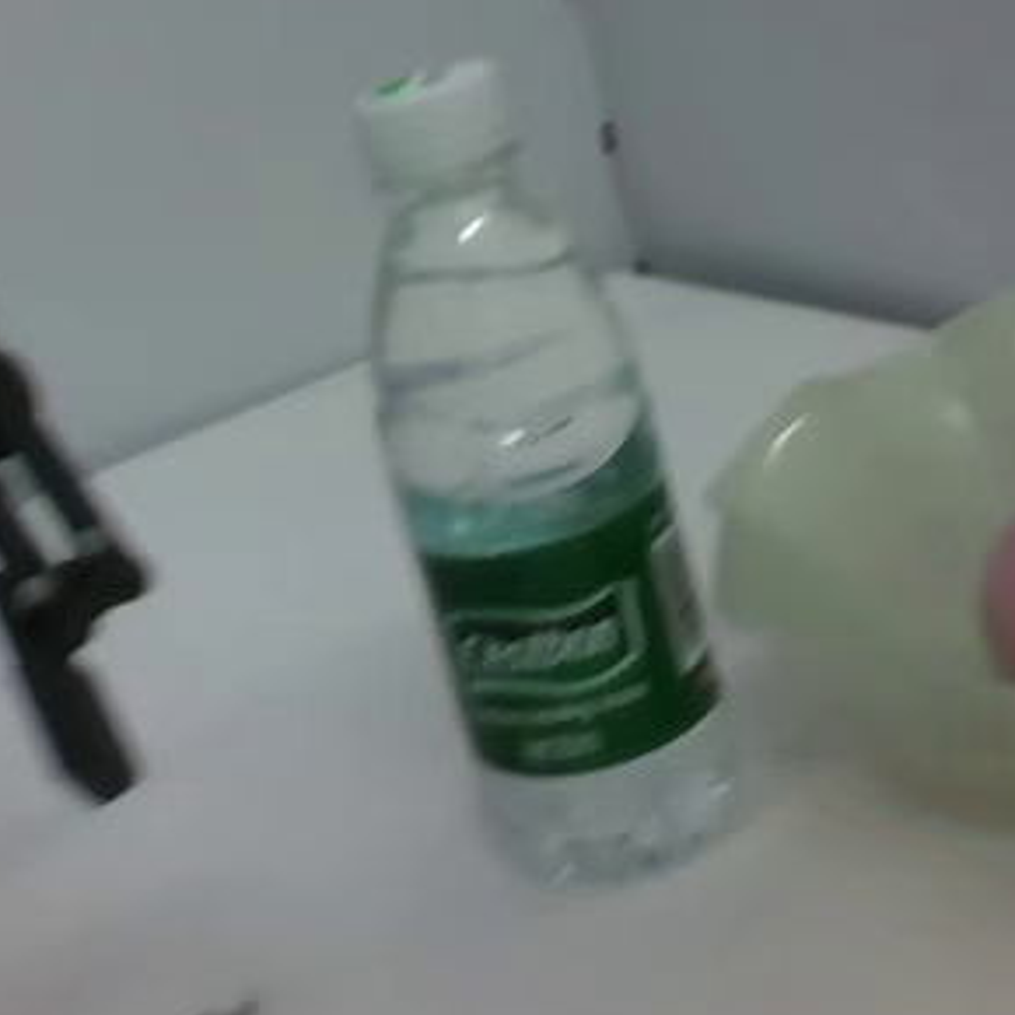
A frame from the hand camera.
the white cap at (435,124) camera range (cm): 43.3
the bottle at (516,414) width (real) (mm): 57
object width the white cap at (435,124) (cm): 3.0
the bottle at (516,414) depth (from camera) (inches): 17.5
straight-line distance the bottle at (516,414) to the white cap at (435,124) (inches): 2.5
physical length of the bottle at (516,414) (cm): 18.1
